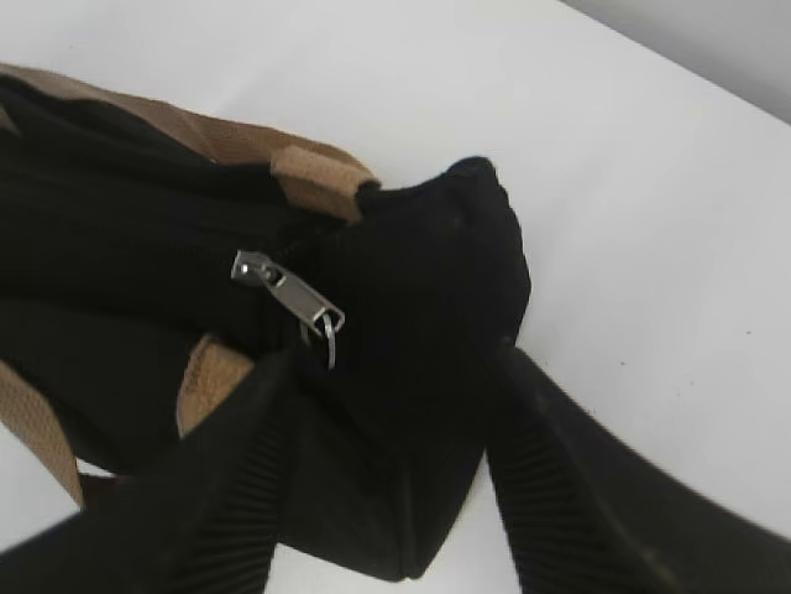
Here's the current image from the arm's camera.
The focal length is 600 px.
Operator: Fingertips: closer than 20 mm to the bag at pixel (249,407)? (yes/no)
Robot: no
